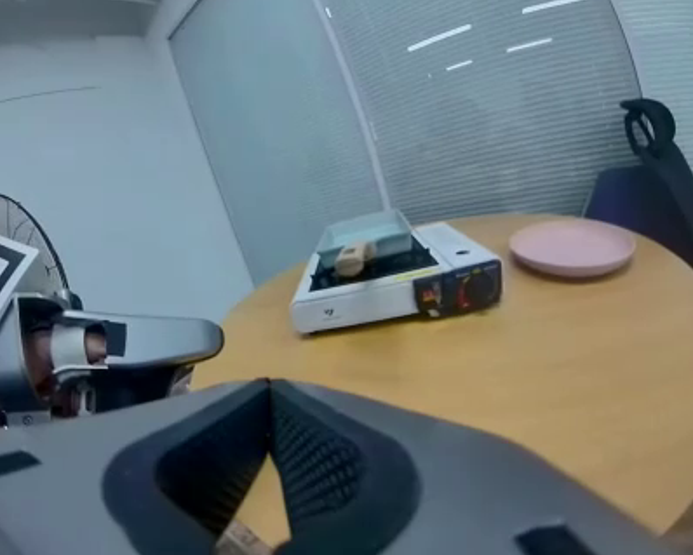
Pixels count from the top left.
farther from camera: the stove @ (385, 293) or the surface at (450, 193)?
surface at (450, 193)

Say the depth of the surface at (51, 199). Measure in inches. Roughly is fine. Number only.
31

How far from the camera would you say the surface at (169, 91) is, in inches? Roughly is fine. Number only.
48

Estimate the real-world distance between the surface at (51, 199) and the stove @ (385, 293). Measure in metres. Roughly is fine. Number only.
1.68

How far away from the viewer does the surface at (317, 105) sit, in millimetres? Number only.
1024

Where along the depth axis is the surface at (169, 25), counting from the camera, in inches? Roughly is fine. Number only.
39

